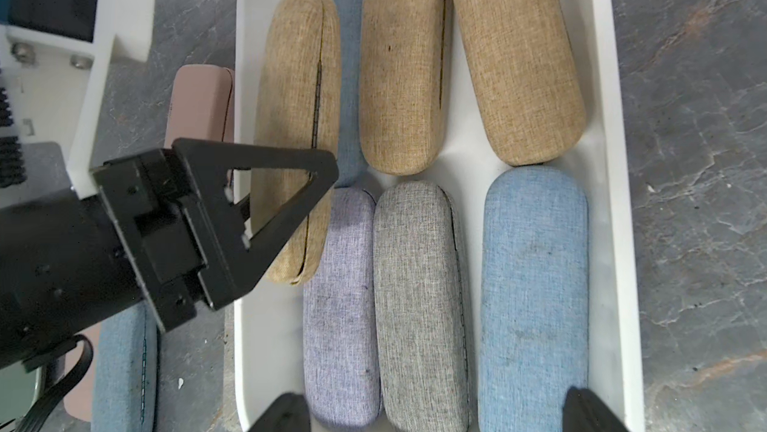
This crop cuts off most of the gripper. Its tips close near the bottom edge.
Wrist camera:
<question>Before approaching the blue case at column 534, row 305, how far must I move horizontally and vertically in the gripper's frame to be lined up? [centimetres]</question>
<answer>The in-plane displacement from the gripper axis to the blue case at column 534, row 305 amounts to 5.3 centimetres right and 7.1 centimetres down.</answer>
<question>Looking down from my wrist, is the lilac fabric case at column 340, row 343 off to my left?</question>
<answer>yep</answer>
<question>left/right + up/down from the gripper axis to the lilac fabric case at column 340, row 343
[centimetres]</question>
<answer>In the gripper frame, pointing the fingers straight at the lilac fabric case at column 340, row 343 calls for a shift of 6.6 centimetres left and 12.7 centimetres down.</answer>
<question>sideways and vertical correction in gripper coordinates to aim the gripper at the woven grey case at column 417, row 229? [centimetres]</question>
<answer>To center the woven grey case at column 417, row 229 on the tool axis, the gripper moves 1.4 centimetres left and 5.2 centimetres down.</answer>
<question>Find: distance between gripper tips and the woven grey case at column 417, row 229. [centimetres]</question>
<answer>Something like 16.2 centimetres.</answer>
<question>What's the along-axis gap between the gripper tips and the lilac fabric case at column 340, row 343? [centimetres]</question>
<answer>13.7 centimetres or so.</answer>
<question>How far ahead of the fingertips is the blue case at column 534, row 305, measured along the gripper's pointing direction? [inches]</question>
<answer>Approximately 4.3 inches.</answer>
